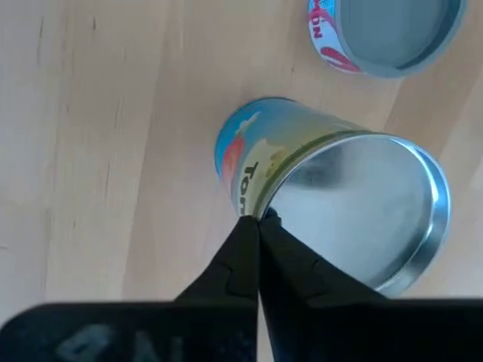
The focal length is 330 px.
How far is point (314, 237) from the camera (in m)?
0.126
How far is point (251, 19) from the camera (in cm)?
16.7
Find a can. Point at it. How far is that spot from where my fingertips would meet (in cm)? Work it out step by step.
Where the fingertips would meet: at (253, 234), depth: about 10.9 cm
Can: at (350, 184), depth: about 12.2 cm
Forward = object depth - fingertip depth = 12.2 - 10.9 = 1.3 cm
Right of the fingertips: about 3.7 cm
Down from the fingertips: about -1.6 cm
Total distance = sqrt(forward^2 + right^2 + down^2) = sqrt(1.3^2 + 3.7^2 + (-1.6)^2) = 4.2 cm
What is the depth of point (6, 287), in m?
0.203
